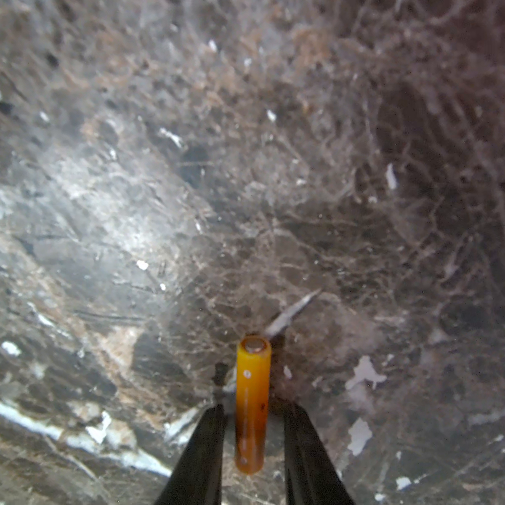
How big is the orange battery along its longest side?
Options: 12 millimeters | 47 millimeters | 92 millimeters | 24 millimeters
47 millimeters
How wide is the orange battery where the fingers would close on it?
10 millimeters.
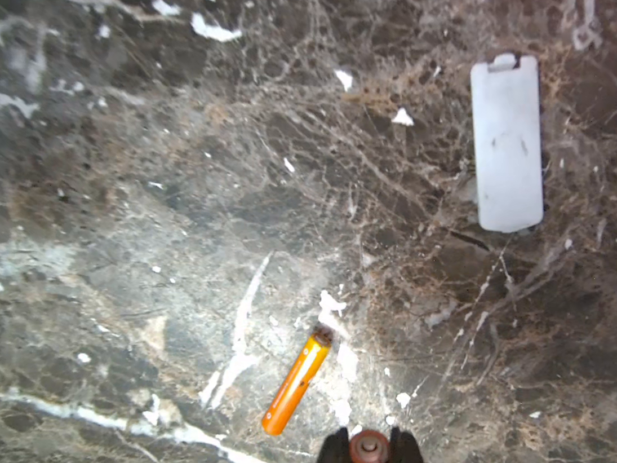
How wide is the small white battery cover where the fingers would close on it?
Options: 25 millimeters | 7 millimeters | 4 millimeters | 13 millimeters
25 millimeters
